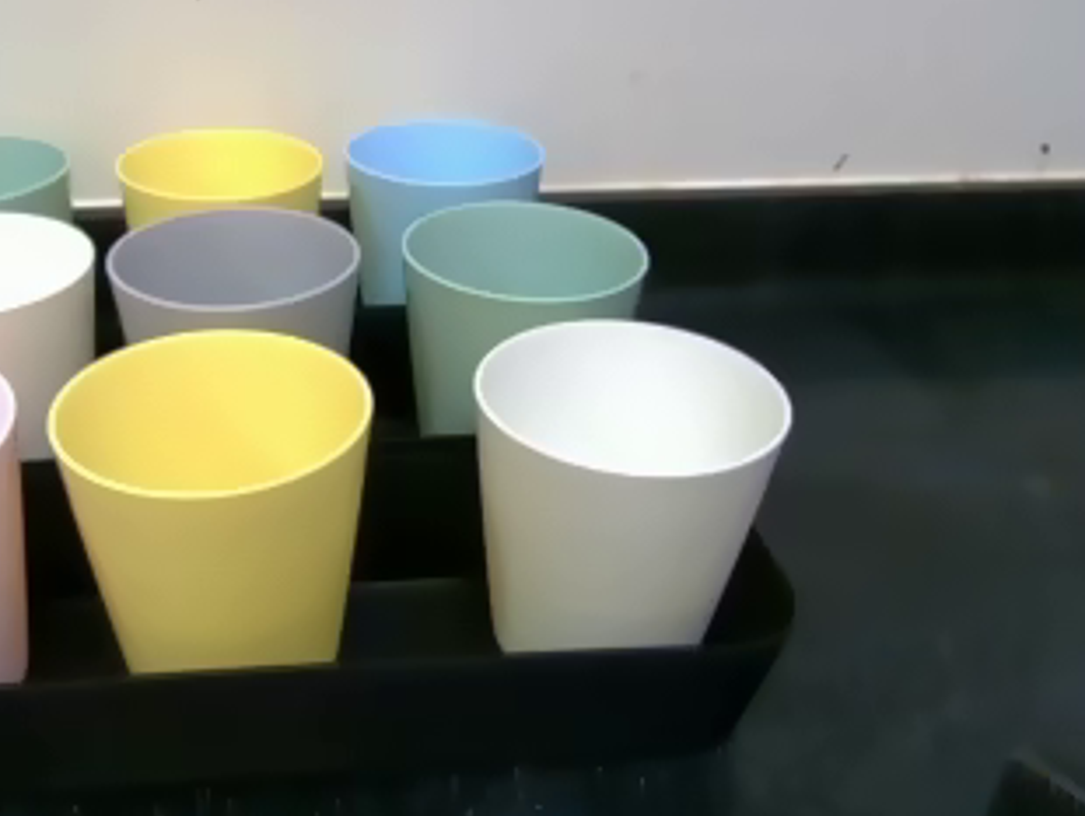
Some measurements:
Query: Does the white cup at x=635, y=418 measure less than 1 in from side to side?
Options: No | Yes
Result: No
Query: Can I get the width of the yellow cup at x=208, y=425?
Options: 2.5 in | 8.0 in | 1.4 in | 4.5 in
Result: 2.5 in
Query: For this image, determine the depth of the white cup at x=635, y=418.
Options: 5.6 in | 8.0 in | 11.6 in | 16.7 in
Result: 11.6 in
